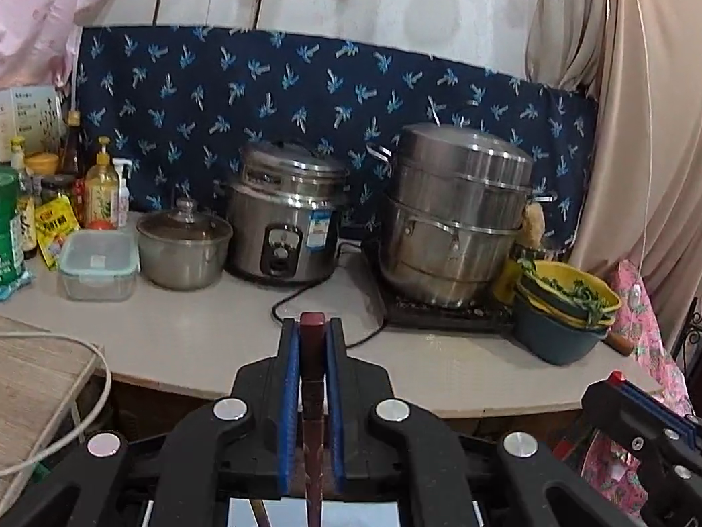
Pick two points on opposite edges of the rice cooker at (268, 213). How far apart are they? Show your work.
Real span ≈ 22.4 cm
Edge pixels: (227, 209), (339, 221)
Span in the image = √((339 − 227)² + (221 − 209)²) = 113 px
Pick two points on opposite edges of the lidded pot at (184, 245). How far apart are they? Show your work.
Real span ≈ 17.2 cm
Edge pixels: (138, 233), (226, 255)
Span in the image = √((226 − 138)² + (255 − 233)²) = 91 px
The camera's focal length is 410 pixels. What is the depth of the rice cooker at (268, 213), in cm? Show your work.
Distance = focal length × real span / span in the image = 410 × 22.4 / 113 = 81.3 cm
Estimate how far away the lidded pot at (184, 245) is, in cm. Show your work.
Distance = focal length × real span / span in the image = 410 × 17.2 / 91 = 77.5 cm
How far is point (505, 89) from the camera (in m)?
0.980
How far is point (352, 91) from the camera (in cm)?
97.0
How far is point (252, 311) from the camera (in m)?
0.725
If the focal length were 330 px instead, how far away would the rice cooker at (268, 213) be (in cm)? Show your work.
Distance = focal length × real span / span in the image = 330 × 22.4 / 113 = 65.4 cm
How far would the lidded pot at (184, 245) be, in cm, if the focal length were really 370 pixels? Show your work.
Distance = focal length × real span / span in the image = 370 × 17.2 / 91 = 69.9 cm
